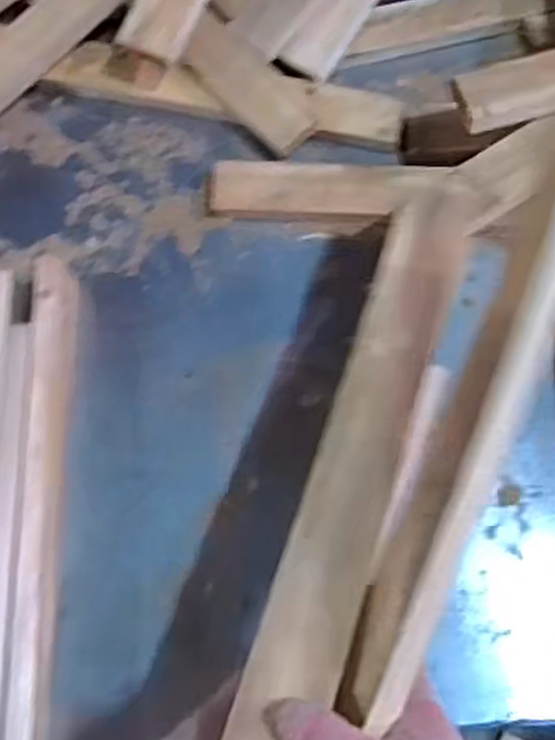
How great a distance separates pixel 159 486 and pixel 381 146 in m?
0.367

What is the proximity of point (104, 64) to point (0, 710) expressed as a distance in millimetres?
554

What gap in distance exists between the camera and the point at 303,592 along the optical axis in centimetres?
43.3

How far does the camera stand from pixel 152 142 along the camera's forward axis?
715mm

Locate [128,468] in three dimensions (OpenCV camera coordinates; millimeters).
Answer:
(-115, 75, 599)

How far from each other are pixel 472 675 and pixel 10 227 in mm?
533

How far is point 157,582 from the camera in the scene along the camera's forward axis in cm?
58.4

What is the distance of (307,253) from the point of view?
0.677 m

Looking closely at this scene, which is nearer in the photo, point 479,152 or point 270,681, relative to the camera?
point 270,681

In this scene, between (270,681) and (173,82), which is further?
(173,82)

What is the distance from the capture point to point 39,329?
59.8 centimetres

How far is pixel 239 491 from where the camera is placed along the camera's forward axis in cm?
61.5

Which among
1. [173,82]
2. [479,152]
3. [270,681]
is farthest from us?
[173,82]

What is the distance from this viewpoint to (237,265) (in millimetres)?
673

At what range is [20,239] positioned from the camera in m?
0.679

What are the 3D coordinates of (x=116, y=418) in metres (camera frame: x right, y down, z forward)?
(-0.127, 0.037, 0.608)

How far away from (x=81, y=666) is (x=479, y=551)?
306 millimetres

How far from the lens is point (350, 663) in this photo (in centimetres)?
42.4

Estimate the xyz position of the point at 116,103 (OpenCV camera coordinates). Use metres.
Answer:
(-0.156, -0.258, 0.730)

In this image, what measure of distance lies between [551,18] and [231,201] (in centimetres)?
38.4

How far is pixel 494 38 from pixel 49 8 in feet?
1.446

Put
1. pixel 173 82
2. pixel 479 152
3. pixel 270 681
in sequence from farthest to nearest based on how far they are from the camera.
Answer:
pixel 173 82
pixel 479 152
pixel 270 681
